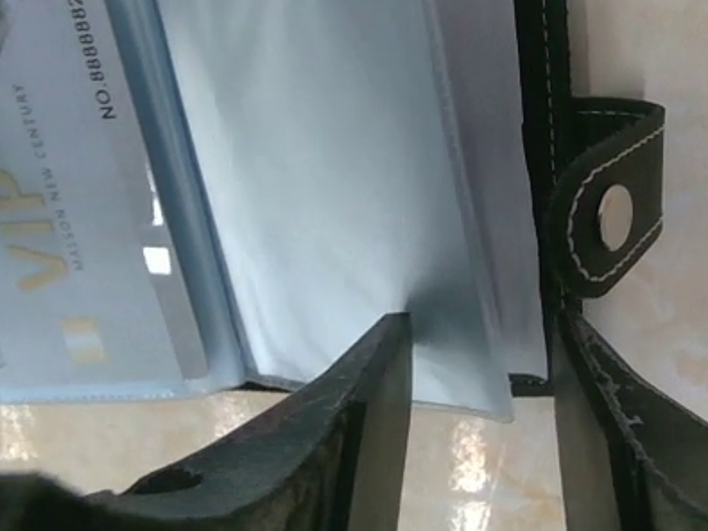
Q1. camera to the point at (203,9) distance pls
(Unit: m)
A1. 0.14 m

Q2. camera to the point at (17,404) longer than camera to the point at (65,210)?
A2. yes

Q3. How far off is the point at (164,180) from whoever took this picture (m)?
A3. 0.16 m

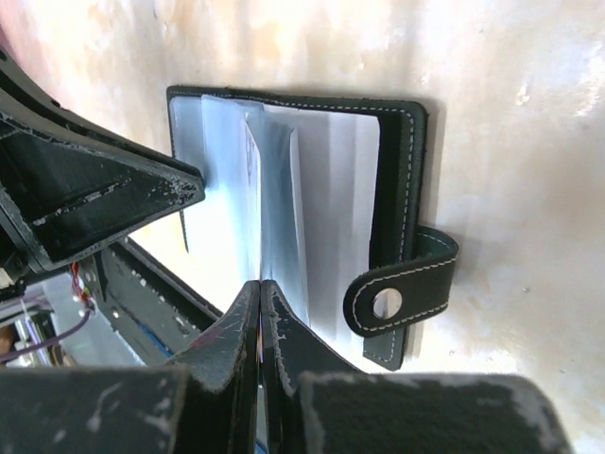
Q4. camera to the point at (38,54) distance pls
(Unit: m)
A4. 0.38 m

Q5. camera to the point at (463,300) longer than camera to the point at (392,342)?
A5. no

Q6. How far off is the point at (127,287) from whoever took this picture (m)?
A6. 0.40 m

